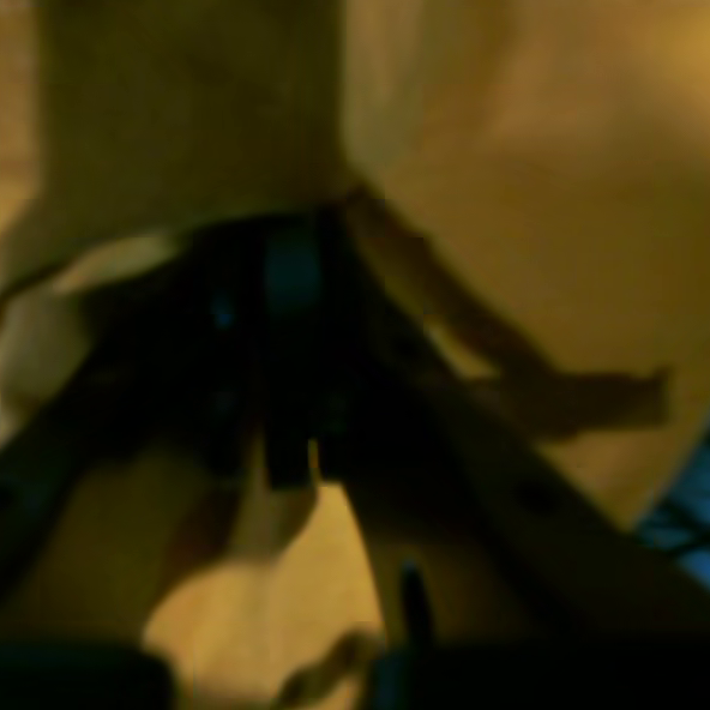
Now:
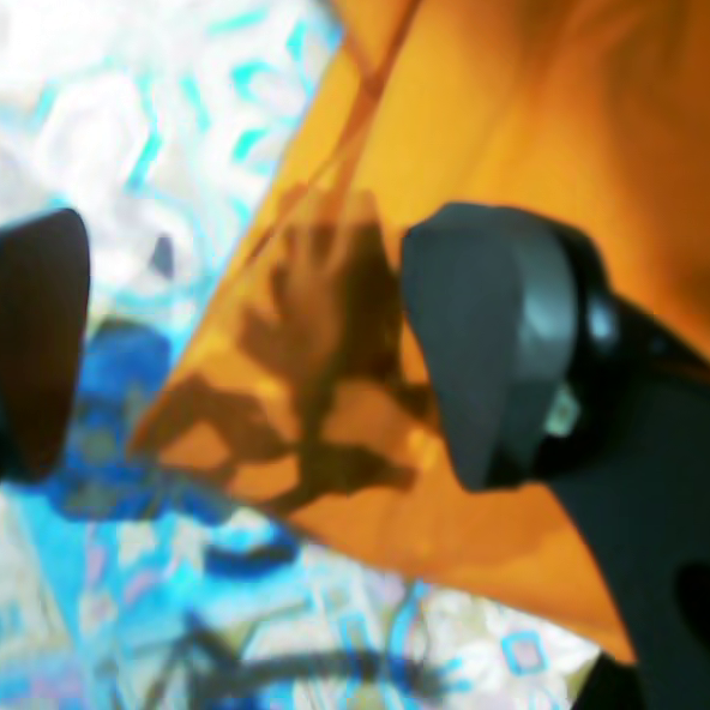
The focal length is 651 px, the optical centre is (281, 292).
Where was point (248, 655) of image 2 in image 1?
out of view
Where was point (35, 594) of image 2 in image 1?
out of view
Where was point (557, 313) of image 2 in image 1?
moved
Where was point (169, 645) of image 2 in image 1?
out of view
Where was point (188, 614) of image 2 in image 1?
out of view
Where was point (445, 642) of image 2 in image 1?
out of view
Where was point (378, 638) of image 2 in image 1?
out of view
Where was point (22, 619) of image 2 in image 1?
out of view
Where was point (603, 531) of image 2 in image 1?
on the gripper
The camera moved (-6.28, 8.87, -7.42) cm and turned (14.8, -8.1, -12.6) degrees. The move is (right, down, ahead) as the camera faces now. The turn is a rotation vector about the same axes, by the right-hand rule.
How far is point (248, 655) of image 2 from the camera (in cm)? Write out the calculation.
In image 1: out of view, so can't triangulate
Estimated depth ≈ 20.7 cm
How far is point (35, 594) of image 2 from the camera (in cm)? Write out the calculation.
In image 1: out of view, so can't triangulate
Estimated depth ≈ 20.0 cm
